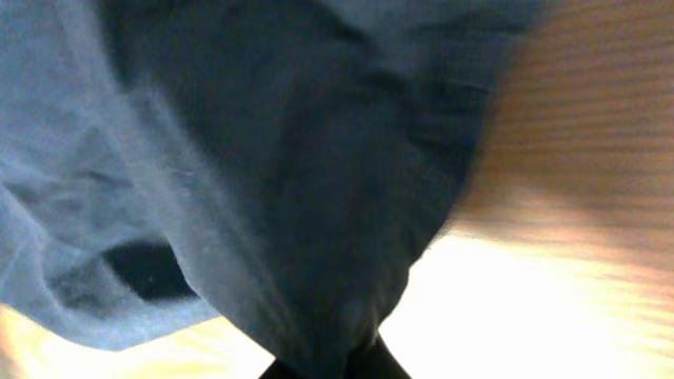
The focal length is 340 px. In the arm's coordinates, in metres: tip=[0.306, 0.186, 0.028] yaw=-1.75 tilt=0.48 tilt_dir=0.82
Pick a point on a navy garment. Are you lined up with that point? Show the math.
Navy garment: pixel (239, 136)
Going straight down, the gripper lands at: (374, 263)
Offset right in the image: about -0.048 m
Offset up in the image: about 0.047 m
Image right, in the arm's axes = (cos(yaw), sin(yaw)) = (cos(-1.75), sin(-1.75)) = (-0.178, -0.984)
Image up, in the arm's axes = (-sin(yaw), cos(yaw)) = (0.984, -0.178)
Move = offset right * image right + offset up * image up = -0.048 * (-0.178, -0.984) + 0.047 * (0.984, -0.178) = (0.055, 0.039) m
Target = tip + move = (0.306, 0.186) + (0.055, 0.039) = (0.361, 0.225) m
Length of the move = sqrt(0.055^2 + 0.039^2) = 0.067 m
Lined up (within 0.02 m)? 0.067 >= 0.02, so no
